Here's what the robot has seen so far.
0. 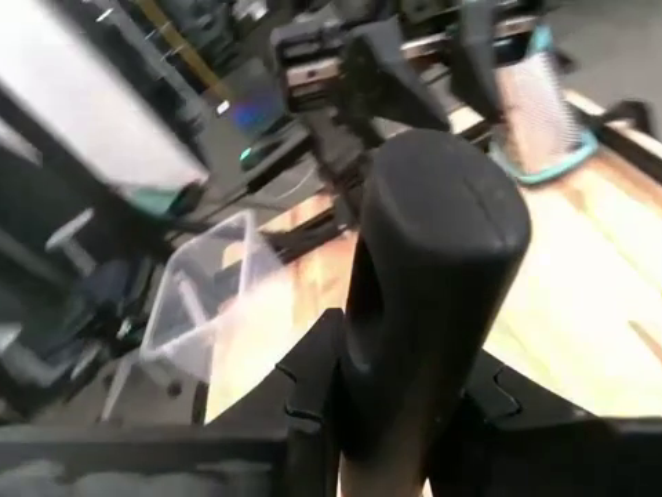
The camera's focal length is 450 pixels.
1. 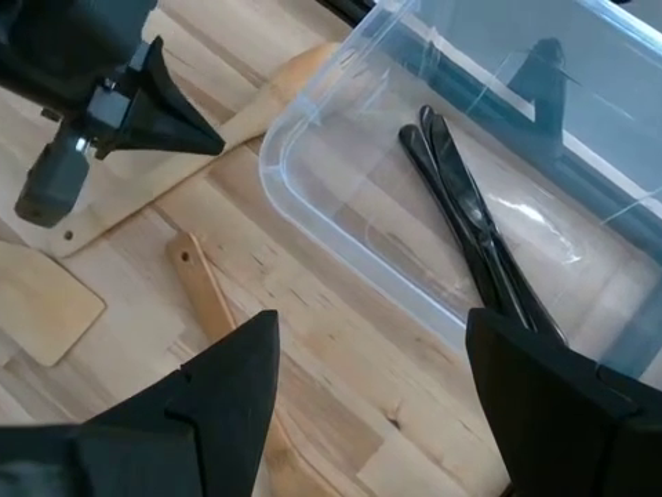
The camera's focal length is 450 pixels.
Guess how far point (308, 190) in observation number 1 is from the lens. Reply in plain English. Depth: 1.2 feet.
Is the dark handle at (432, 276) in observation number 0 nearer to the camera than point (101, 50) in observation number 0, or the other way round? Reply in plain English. Looks like the dark handle at (432, 276) in observation number 0.
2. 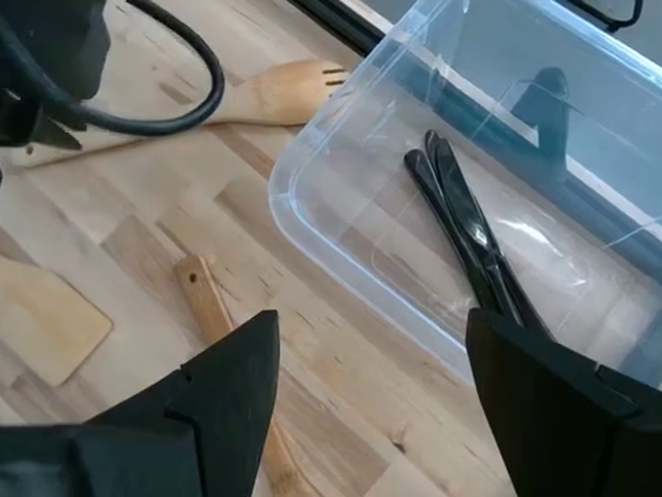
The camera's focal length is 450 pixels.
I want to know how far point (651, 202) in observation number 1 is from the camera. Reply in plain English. That's 1.0 feet.
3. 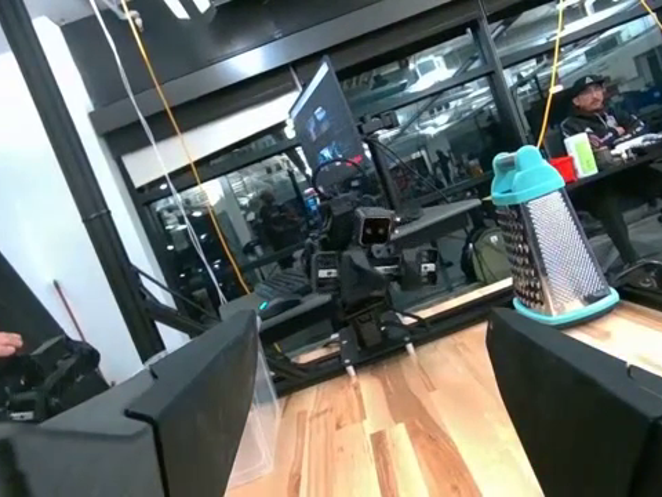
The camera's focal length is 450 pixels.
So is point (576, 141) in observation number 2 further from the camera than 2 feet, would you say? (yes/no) No
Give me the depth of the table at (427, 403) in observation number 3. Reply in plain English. That's 1.9 feet.
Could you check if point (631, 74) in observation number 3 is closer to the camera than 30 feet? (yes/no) Yes
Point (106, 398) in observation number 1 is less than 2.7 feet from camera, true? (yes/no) Yes
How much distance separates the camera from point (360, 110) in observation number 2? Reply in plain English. Roughly 0.8 feet from the viewpoint.
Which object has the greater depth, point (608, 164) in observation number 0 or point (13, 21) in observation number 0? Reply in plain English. Probably point (13, 21) in observation number 0.
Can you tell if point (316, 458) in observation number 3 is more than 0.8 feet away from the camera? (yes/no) Yes
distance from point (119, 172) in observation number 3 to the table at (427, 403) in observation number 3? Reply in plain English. The distance is about 14.7 feet.
